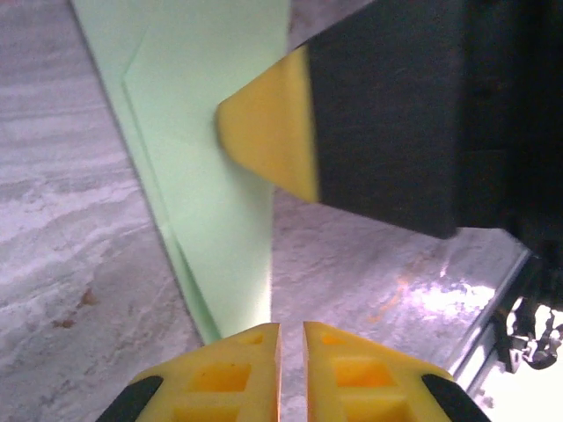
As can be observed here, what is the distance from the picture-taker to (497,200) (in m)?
0.08

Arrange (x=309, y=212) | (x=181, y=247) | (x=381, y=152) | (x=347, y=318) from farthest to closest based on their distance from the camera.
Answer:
(x=347, y=318) > (x=309, y=212) > (x=181, y=247) > (x=381, y=152)

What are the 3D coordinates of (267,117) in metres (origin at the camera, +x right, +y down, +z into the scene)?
(-0.004, -0.023, 0.084)

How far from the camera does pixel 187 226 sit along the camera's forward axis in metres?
0.10

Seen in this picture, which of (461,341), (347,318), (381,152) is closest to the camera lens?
(381,152)

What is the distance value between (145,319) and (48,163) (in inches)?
1.94

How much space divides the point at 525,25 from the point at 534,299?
303 mm

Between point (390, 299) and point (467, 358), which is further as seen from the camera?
point (467, 358)

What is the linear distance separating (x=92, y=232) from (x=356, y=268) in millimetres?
108

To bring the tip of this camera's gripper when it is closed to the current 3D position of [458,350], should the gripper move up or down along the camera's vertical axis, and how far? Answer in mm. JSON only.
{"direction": "down", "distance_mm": 60}

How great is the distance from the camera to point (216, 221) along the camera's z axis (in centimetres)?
11.1

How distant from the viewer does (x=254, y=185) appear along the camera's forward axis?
0.12 meters

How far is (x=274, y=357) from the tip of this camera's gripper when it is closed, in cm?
2.3

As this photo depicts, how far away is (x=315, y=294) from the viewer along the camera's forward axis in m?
0.14

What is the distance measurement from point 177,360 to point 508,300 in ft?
0.94

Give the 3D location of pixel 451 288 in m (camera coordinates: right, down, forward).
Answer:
(0.104, 0.049, 0.216)

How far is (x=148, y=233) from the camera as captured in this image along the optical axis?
0.10 m

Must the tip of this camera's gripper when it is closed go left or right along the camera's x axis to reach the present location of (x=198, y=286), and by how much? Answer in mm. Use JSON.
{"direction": "left", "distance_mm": 29}

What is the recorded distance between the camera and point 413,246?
183mm

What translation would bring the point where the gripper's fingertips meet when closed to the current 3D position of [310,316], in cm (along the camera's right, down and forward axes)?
(0.9, 0.8, 4.9)

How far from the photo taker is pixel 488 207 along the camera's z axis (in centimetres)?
8.3

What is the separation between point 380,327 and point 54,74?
0.542 ft

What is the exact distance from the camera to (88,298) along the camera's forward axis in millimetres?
90

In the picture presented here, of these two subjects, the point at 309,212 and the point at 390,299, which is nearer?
the point at 309,212

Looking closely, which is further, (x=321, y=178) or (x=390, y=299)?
(x=390, y=299)

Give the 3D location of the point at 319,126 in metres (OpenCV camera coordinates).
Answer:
(0.008, -0.019, 0.077)

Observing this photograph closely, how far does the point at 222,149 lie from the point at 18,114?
0.169 feet
